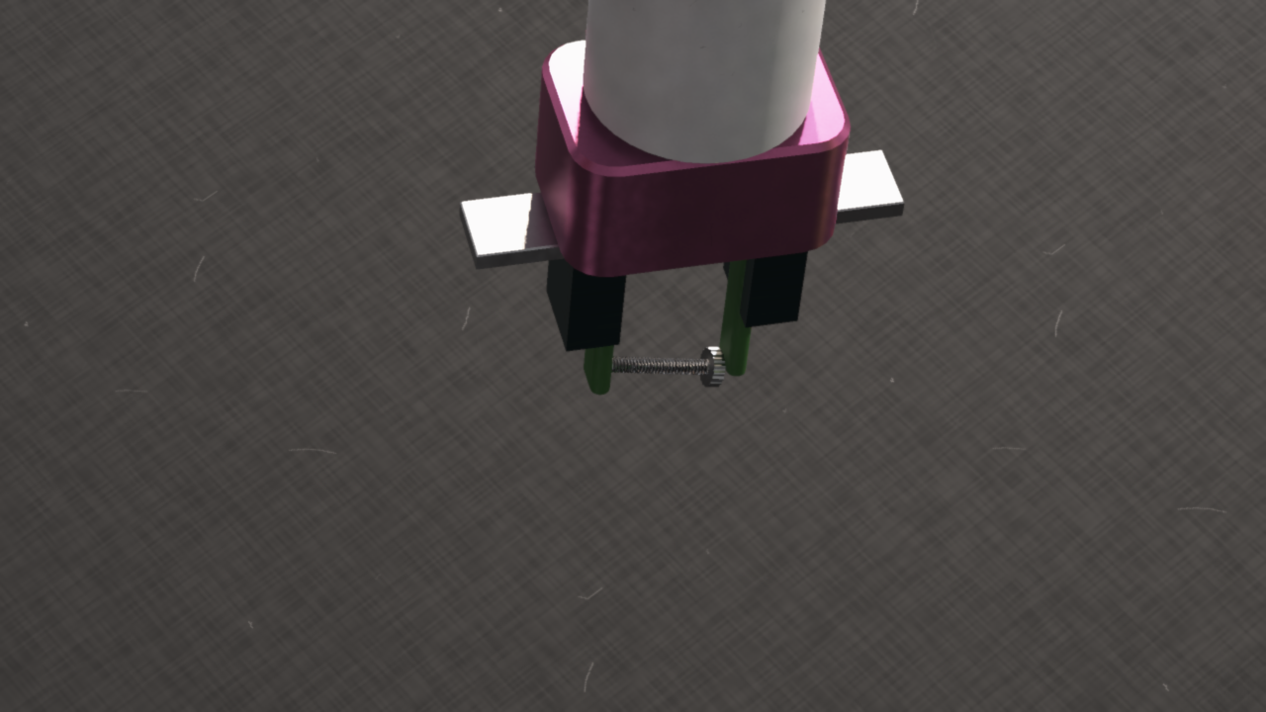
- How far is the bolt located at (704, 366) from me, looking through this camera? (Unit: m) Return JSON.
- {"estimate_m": 1.11}
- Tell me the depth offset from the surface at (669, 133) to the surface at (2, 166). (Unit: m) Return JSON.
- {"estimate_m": 0.59}
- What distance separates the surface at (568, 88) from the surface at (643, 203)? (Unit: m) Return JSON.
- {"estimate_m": 0.04}
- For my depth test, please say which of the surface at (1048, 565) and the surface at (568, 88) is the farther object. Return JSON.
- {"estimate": "surface at (1048, 565)"}
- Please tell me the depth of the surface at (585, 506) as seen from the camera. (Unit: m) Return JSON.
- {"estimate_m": 1.49}
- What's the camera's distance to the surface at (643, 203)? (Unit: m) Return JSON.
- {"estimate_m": 1.02}
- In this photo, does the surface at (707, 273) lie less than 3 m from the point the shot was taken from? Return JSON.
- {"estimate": true}
